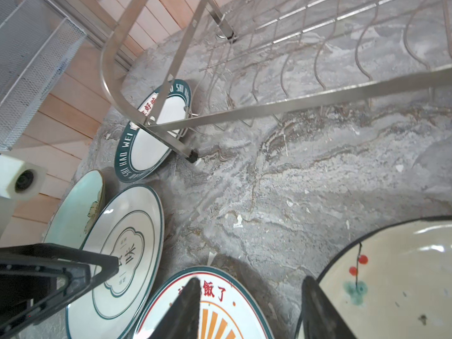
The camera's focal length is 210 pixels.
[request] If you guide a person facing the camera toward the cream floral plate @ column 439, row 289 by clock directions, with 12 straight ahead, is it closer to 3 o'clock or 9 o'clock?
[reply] 9 o'clock.
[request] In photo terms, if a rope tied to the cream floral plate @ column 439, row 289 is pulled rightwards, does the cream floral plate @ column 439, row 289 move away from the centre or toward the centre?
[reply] Away from the centre.
